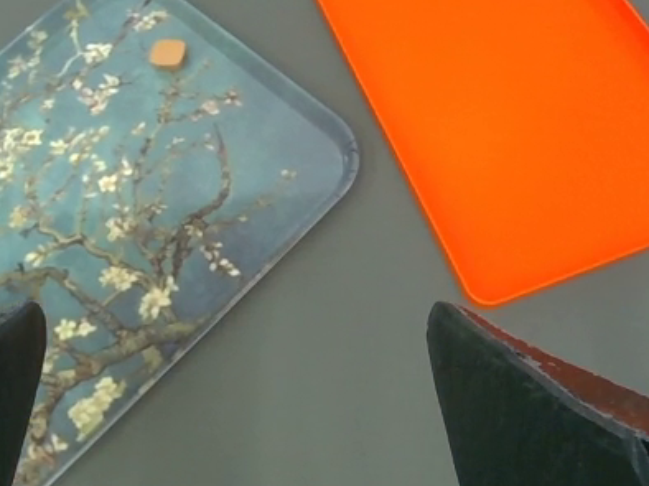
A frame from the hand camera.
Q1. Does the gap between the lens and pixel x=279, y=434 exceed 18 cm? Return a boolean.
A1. true

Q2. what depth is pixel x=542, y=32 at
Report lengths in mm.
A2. 504 mm

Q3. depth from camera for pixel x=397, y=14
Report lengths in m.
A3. 0.520 m

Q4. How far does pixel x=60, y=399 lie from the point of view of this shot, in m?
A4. 0.420 m

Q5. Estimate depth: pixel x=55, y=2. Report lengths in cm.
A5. 55.3 cm

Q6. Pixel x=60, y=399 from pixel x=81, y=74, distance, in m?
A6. 0.266 m

